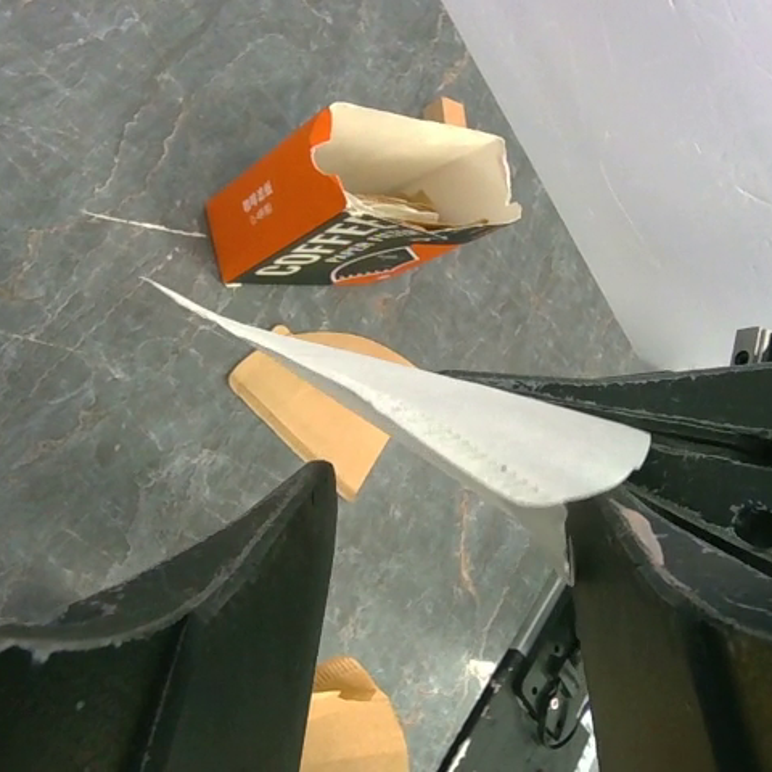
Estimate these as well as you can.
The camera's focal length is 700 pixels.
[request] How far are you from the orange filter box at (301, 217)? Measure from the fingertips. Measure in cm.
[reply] 24.3
